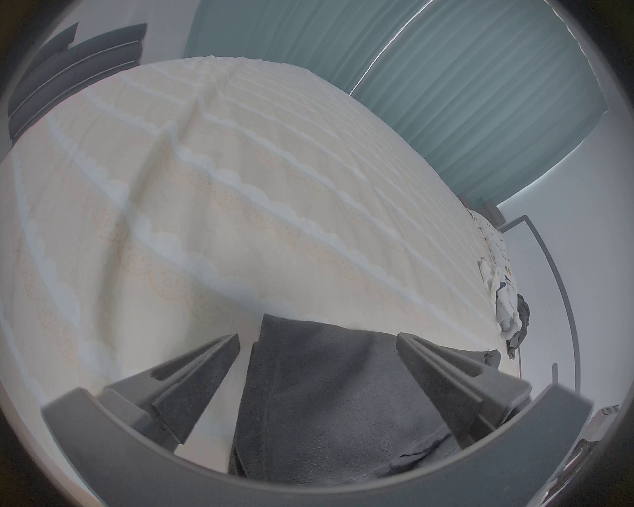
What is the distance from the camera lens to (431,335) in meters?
0.176

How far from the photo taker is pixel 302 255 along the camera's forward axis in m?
0.136

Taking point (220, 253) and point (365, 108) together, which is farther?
point (365, 108)

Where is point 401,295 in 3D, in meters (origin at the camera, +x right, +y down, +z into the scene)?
(0.096, 0.047, 0.178)

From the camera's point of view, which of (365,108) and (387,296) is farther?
(365,108)

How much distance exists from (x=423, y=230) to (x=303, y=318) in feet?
0.968

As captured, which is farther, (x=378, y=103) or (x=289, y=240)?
(x=378, y=103)

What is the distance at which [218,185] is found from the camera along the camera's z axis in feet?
0.405

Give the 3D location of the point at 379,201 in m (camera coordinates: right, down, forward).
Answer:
(0.097, -0.080, 0.245)

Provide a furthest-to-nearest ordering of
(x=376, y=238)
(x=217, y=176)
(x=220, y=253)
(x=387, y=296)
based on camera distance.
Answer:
(x=376, y=238) → (x=387, y=296) → (x=217, y=176) → (x=220, y=253)

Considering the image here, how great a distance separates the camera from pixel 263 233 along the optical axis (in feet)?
0.416

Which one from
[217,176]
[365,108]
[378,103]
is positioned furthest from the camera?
[378,103]

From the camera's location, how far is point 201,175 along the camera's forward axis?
119 mm

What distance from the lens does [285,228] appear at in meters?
0.139

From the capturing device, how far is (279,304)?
0.110 meters

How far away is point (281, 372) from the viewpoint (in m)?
0.083

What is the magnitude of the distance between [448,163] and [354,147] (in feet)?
4.771

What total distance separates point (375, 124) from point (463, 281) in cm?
69.0

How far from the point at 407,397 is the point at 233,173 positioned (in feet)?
0.840

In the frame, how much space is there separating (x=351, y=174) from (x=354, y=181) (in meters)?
0.017

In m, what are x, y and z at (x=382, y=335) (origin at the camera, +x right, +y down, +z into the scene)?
(0.057, 0.071, 0.133)

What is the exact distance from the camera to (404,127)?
3.426 ft

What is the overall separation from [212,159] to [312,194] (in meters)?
0.103
